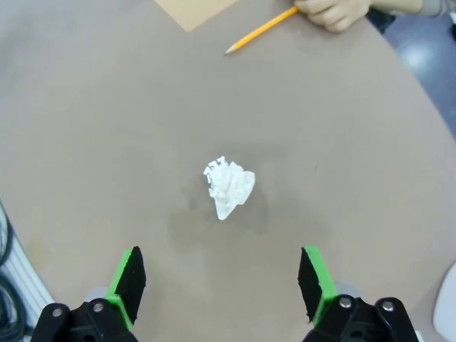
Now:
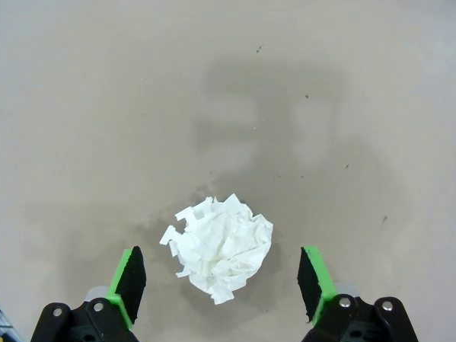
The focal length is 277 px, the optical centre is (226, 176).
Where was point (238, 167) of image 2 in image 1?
[233, 149]
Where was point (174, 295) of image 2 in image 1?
[203, 232]
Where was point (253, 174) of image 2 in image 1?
[240, 152]
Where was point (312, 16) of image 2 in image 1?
[261, 73]
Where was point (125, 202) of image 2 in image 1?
[172, 177]
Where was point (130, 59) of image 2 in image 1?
[172, 101]
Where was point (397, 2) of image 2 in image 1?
[305, 57]
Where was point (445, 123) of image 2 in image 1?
[341, 113]
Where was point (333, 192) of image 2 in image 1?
[283, 156]
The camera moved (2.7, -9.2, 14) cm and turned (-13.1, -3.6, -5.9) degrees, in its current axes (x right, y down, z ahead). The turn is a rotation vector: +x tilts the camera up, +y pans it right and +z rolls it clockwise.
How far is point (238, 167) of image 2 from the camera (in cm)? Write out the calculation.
Match in image 1: (233, 149)
Lens distortion: small
With the camera's turn undone = (233, 149) rotated by (13.1, 3.6, 5.9) degrees = (258, 84)
Parallax in y = 84 - 167 = -83 px
Pixels from centre = 84 - 176 = -92 px
Depth = (focal length * move down - pixels from centre * move ahead) / parallax = (277 * (-9.2) - (-92) * 14) / (-83) = (-2548.4 - (-1288)) / (-83) = -1260.4 / (-83) = 15.2 cm
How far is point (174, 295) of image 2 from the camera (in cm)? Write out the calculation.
Match in image 1: (203, 232)
Lens distortion: too large to triangulate
Depth by eye ≈ 17.7 cm
